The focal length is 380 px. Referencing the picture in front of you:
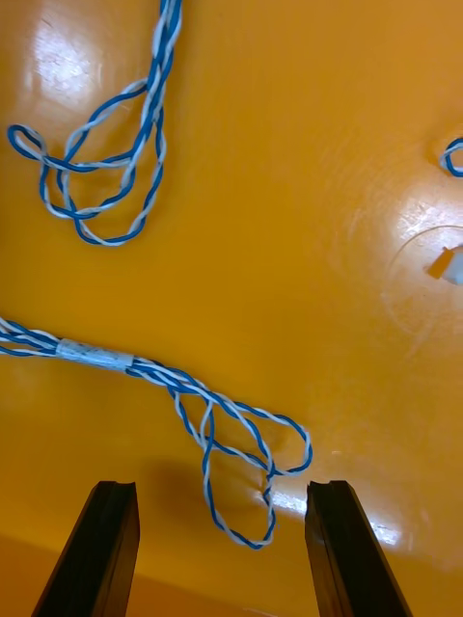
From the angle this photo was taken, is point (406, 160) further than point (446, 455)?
No

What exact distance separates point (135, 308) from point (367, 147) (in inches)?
2.92

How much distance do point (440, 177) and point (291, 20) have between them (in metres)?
0.053

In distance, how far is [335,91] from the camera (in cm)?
9.2

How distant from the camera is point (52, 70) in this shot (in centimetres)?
8.9

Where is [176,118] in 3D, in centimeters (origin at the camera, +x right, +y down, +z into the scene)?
(-1.2, -4.7, 9.3)

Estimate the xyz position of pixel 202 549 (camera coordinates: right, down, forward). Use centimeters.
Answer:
(-0.7, 8.3, 12.9)

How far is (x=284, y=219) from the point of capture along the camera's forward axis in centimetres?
10.0

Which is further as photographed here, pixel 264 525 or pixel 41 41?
pixel 264 525

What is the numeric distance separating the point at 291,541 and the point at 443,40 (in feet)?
0.499

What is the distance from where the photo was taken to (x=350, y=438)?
0.119 m

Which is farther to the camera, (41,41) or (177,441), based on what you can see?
(177,441)

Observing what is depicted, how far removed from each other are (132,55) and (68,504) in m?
0.132

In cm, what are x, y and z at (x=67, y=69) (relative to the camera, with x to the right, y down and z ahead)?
(-3.7, -5.7, 8.9)

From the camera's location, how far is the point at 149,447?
0.387 feet

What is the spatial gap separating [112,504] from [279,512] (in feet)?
0.198

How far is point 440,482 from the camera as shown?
0.409 feet

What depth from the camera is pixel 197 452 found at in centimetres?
11.9

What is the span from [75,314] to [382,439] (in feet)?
0.330

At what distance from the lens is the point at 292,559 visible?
0.132 metres

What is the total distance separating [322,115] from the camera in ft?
0.306
